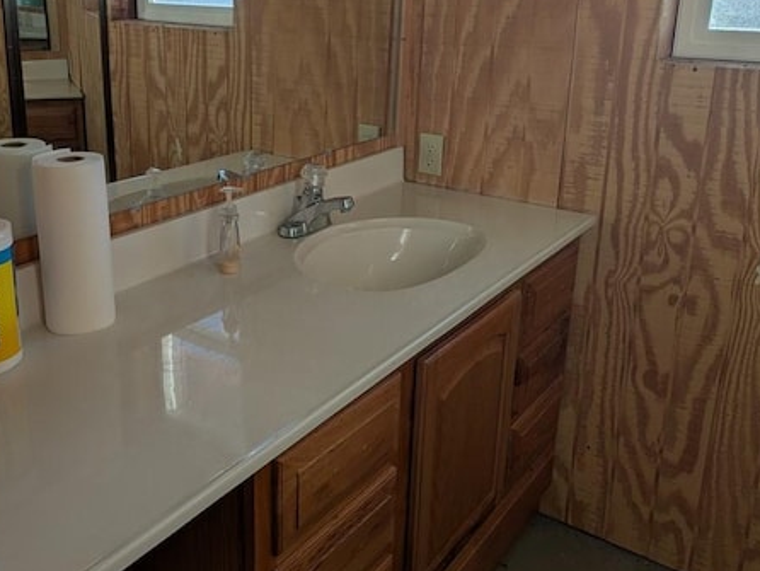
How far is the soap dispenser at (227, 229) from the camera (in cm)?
148.2
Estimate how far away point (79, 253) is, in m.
1.185
